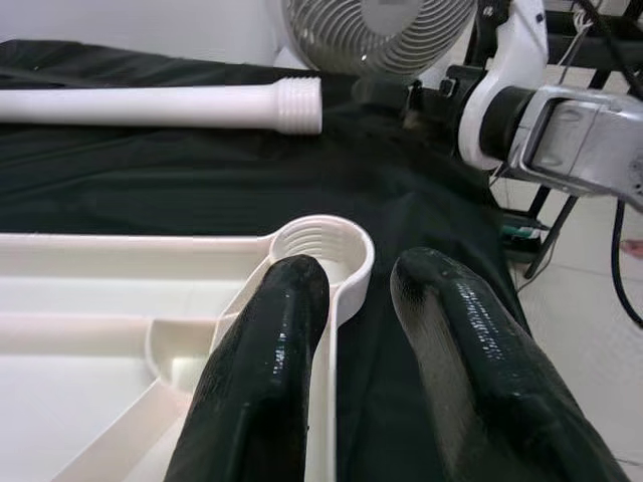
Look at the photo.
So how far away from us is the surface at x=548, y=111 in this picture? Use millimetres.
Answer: 222mm.
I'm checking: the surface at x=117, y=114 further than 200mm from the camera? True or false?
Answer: True.
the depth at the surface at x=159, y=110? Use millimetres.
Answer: 373mm.
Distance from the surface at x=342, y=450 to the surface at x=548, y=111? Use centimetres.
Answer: 20.2cm.
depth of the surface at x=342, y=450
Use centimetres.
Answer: 17.5cm.
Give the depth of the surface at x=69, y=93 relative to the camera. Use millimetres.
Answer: 384mm.
